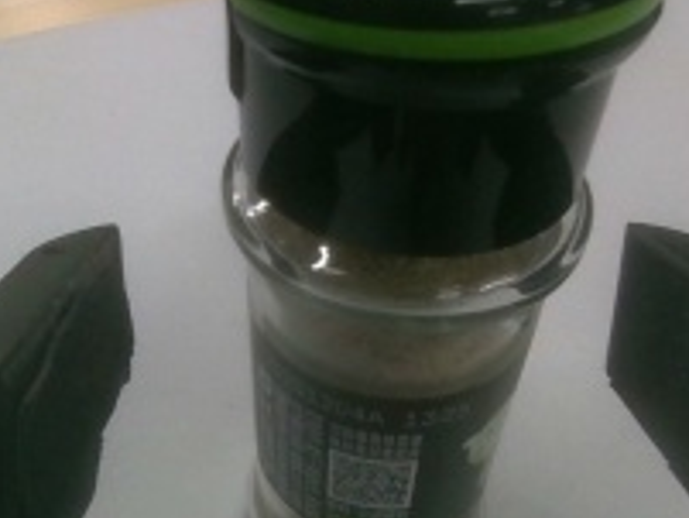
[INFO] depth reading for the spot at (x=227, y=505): 142 millimetres
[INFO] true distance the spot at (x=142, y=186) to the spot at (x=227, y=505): 106 millimetres
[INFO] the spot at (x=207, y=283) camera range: 186 millimetres
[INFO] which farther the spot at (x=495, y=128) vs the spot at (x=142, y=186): the spot at (x=142, y=186)
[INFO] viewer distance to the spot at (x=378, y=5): 56 millimetres
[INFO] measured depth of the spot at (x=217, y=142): 233 millimetres
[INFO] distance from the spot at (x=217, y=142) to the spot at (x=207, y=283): 64 millimetres
